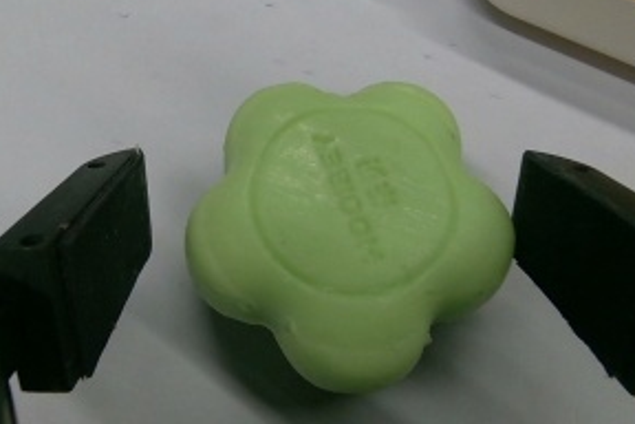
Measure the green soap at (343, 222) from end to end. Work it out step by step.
Physical size ≈ 5.9 cm
Edges: (244, 322), (450, 116)
Size in the image = √((450 - 244)² + (322 - 116)²) = 291 px
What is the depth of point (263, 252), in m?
0.09
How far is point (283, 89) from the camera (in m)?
0.10
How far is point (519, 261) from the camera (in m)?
0.09
